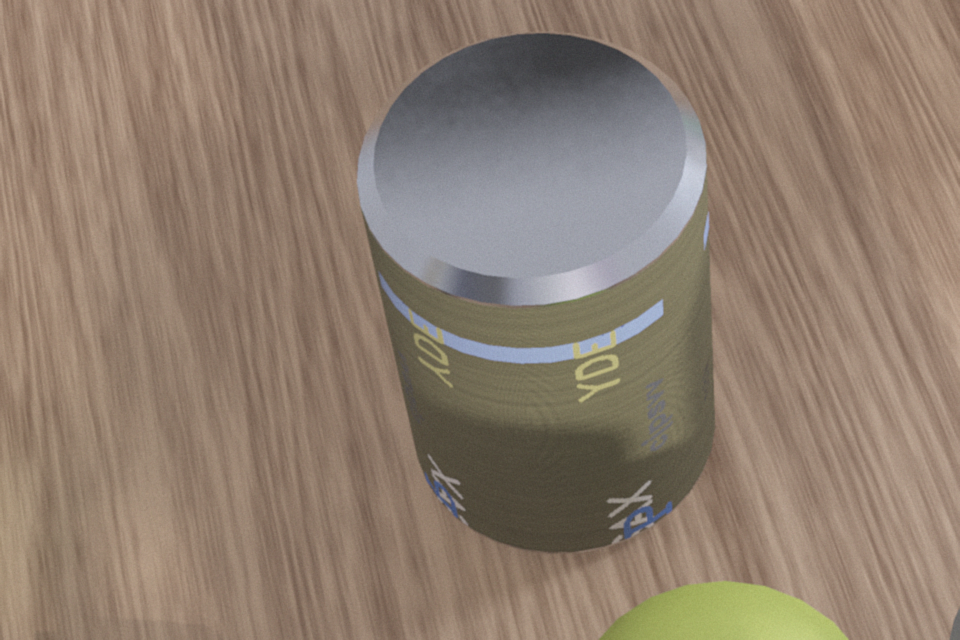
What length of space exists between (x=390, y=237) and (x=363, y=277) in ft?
0.43

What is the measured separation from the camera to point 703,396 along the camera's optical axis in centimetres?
54.9

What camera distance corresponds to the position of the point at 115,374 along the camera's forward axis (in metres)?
0.61

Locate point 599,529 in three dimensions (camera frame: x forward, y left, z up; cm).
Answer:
(55.6, -2.8, -4.9)

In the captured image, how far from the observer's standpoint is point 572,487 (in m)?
0.54

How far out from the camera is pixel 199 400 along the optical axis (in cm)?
60.4

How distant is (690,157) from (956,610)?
0.13 m

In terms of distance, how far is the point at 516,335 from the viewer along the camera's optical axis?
0.49m

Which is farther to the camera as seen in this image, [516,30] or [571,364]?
[516,30]

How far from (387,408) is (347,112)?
9.9 cm

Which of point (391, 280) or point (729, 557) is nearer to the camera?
point (391, 280)

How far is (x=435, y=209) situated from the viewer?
492 millimetres

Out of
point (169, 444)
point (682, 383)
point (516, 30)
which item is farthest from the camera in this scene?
point (516, 30)

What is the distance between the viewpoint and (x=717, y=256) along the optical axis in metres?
0.61

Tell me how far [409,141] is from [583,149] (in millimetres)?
37

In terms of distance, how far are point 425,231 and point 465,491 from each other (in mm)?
88

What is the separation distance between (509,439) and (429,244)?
0.192ft

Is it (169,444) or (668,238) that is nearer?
(668,238)

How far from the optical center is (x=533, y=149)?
0.50 m

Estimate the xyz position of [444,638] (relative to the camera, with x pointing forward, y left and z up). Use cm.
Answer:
(55.8, 0.8, -7.5)

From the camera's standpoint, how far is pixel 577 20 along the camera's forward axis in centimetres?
66.6

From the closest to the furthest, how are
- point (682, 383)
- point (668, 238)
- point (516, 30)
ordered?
point (668, 238), point (682, 383), point (516, 30)

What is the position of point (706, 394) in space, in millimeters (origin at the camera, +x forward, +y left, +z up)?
(552, -53, -17)
